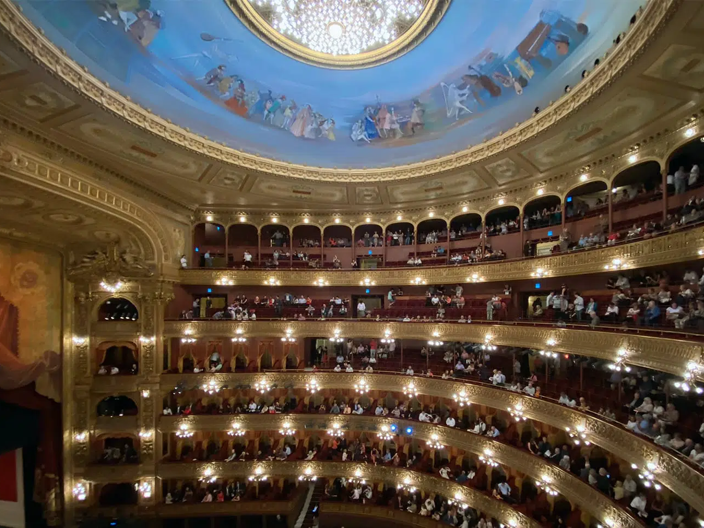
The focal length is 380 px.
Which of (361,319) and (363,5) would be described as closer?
(363,5)

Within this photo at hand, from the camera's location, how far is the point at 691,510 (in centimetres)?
1095

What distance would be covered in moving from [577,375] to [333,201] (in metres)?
14.6

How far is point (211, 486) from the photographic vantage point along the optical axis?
20.8m

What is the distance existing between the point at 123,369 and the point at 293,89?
56.8ft

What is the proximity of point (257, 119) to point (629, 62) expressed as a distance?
1292 cm

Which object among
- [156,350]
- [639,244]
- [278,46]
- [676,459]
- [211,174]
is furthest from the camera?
[156,350]

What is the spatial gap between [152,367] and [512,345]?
17.8m

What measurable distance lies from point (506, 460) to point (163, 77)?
19.4 m

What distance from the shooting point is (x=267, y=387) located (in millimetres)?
21147

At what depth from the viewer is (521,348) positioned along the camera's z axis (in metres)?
18.2

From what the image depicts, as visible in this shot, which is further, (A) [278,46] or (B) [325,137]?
(B) [325,137]

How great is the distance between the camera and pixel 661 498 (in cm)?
1189

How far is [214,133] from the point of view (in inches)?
614

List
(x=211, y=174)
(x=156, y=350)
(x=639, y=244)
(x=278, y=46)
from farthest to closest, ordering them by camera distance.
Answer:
(x=156, y=350) → (x=211, y=174) → (x=278, y=46) → (x=639, y=244)

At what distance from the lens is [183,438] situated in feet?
71.5

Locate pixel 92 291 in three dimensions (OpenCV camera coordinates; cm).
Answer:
(-1310, 141, 1998)

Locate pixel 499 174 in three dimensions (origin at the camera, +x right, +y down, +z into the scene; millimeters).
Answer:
(6504, -3939, 16414)

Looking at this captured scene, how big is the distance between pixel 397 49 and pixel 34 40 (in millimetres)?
10936

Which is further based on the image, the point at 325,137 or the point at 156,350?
the point at 156,350

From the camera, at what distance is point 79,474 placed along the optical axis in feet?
64.1

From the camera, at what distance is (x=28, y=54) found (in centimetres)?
970

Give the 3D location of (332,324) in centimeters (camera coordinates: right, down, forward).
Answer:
(-104, 331, 2090)
